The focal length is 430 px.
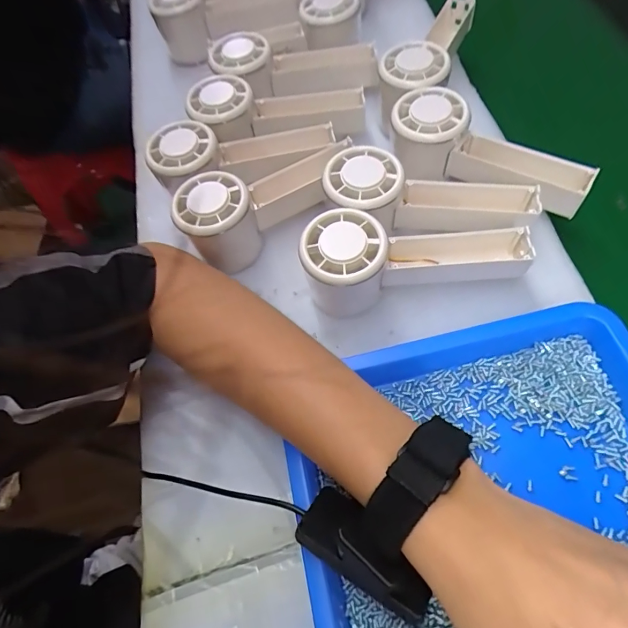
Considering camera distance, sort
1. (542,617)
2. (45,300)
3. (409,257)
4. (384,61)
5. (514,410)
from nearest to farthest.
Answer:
1. (542,617)
2. (45,300)
3. (514,410)
4. (409,257)
5. (384,61)

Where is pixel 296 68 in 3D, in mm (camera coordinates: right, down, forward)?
(-17, -227, 397)

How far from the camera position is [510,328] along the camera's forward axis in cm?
27.6

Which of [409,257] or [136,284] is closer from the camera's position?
[136,284]

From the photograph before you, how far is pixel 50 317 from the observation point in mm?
256

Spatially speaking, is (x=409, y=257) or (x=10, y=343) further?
(x=409, y=257)

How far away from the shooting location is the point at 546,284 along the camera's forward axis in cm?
31.1

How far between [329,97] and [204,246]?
0.18 meters

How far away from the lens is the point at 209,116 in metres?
0.35

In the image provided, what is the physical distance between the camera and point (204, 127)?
343 mm

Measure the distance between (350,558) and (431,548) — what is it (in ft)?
0.16

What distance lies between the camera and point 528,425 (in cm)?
26.9

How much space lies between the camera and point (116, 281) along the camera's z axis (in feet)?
0.85

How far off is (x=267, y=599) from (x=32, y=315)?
214 millimetres

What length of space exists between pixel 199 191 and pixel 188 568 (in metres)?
0.25

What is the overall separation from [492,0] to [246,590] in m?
0.64

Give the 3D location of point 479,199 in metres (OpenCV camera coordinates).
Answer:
(0.124, -0.086, 0.323)

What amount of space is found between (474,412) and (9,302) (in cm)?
28.4

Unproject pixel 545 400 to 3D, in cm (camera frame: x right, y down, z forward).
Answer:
(14.6, 5.5, 27.2)

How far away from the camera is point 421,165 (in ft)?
1.11

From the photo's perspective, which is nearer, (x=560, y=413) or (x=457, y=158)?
(x=560, y=413)

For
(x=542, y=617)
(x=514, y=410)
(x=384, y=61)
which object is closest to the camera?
(x=542, y=617)

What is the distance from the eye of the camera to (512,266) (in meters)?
0.30
